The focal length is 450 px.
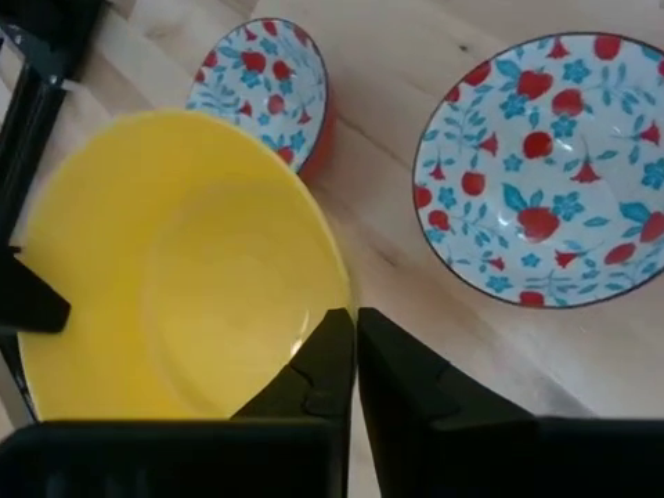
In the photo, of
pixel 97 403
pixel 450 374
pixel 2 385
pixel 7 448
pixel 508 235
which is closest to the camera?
pixel 7 448

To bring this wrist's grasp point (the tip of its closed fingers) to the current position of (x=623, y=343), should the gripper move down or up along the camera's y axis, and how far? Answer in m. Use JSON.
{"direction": "down", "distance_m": 0.027}

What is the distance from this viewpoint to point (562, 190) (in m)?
0.24

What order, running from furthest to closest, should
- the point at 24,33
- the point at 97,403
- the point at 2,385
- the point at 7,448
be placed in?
1. the point at 24,33
2. the point at 2,385
3. the point at 97,403
4. the point at 7,448

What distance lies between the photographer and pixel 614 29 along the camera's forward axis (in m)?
0.23

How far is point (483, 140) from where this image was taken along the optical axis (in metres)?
0.24

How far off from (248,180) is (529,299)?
13.5 cm

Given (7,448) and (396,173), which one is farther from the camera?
(396,173)

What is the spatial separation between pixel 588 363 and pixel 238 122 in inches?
10.92

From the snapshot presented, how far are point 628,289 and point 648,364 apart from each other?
2.72 inches

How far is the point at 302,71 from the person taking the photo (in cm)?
31.0

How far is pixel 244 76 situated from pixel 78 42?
0.28 metres

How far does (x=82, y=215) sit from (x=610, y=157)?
23.5 cm

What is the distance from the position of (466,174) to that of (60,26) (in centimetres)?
46.8

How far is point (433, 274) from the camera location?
0.28m

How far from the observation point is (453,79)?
0.908 feet

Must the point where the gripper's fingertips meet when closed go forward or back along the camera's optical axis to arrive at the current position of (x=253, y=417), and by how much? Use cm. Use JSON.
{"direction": "back", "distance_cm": 5.2}

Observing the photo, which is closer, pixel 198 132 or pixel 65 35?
pixel 198 132

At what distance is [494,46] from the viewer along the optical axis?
264 millimetres

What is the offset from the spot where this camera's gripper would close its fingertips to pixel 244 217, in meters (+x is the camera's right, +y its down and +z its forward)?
(-0.035, -0.031, 0.038)

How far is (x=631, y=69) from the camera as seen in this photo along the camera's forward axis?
192 millimetres

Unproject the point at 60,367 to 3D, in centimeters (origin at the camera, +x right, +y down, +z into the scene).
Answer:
(-9.3, 4.0, 14.9)

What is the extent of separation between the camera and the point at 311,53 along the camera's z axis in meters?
0.27

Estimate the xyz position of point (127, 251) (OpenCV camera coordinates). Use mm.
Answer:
(-75, 1, 161)

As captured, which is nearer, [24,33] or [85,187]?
[85,187]

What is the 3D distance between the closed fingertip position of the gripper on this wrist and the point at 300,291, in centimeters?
3.8

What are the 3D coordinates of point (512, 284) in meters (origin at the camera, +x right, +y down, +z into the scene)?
(0.084, 0.017, 0.212)
